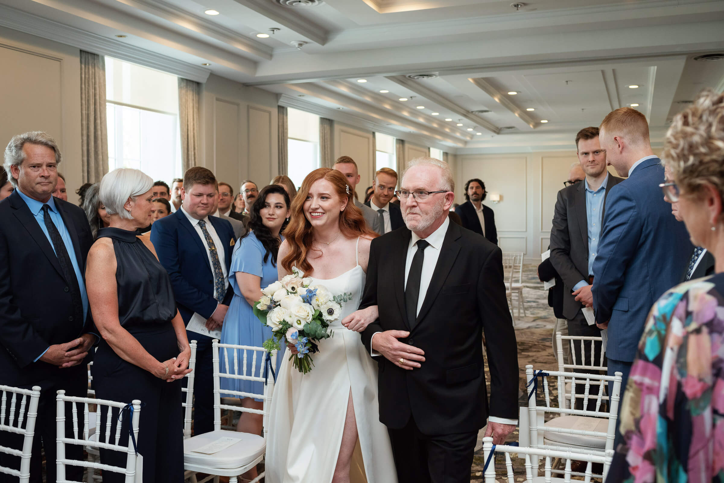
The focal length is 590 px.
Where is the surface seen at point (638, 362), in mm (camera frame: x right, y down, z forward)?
(455, 200, 973)

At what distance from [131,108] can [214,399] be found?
5.69 meters

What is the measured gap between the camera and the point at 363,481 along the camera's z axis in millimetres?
2693

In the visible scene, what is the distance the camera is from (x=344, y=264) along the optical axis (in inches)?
106

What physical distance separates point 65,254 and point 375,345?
1.61m

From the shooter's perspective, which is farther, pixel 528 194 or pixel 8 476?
pixel 528 194

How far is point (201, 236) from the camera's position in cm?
391

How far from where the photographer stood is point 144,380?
254cm

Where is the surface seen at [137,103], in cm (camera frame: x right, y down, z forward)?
(-296, -182, 777)

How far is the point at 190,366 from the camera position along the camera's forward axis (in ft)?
9.77

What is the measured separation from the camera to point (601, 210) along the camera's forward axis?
12.3 feet

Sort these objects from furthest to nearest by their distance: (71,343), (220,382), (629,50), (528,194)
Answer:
(528,194)
(629,50)
(220,382)
(71,343)

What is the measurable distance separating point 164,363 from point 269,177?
7851 millimetres

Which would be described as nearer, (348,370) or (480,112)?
(348,370)

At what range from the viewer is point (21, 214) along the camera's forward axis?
2.74 m

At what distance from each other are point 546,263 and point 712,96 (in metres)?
3.28

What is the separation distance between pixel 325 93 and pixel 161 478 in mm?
9088

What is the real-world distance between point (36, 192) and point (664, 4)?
6421 mm

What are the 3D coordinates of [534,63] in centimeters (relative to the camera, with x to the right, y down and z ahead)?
(233, -241, 798)

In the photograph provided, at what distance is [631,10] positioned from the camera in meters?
6.53

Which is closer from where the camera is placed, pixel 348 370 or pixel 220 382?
pixel 348 370

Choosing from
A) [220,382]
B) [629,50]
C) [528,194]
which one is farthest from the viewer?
[528,194]

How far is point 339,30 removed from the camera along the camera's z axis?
7672mm
